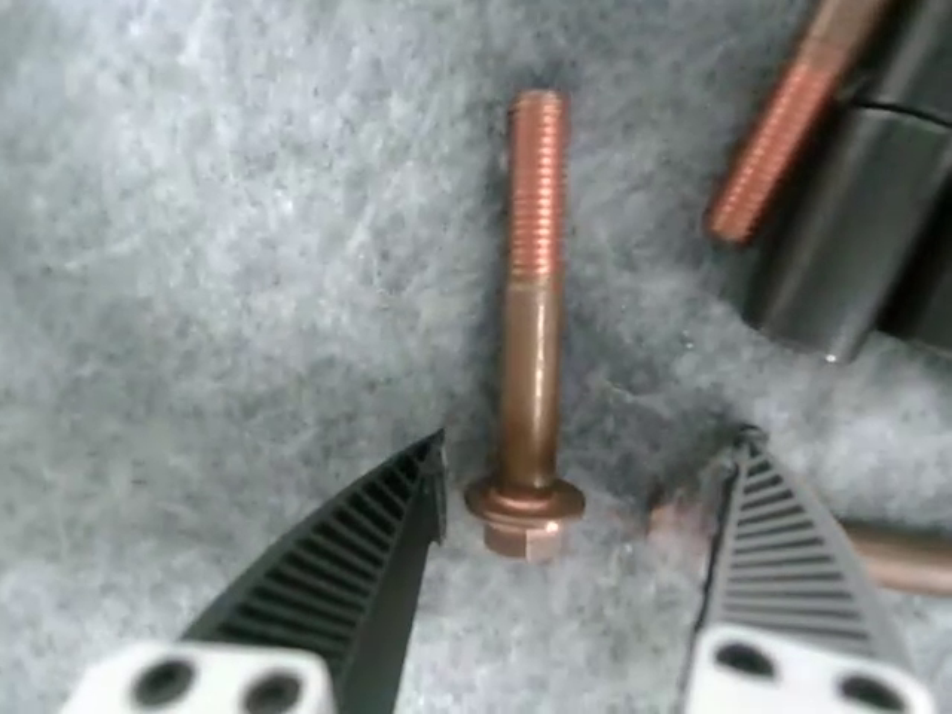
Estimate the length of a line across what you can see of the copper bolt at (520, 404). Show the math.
Actual size ≈ 6.0 cm
Edge pixels: (510, 177), (527, 559)
Size in pixels = √((527 - 510)² + (559 - 177)²) = 382 px
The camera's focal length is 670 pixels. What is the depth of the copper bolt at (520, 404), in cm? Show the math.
Distance from the camera = focal length · actual size / size in pixels = 670 · 6.0 / 382 = 10.5 cm
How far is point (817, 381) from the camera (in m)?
0.112
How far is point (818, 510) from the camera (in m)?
0.095
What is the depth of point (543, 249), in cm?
10.2
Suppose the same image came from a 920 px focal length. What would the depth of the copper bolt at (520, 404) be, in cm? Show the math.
Distance from the camera = focal length · actual size / size in pixels = 920 · 6.0 / 382 = 14.5 cm
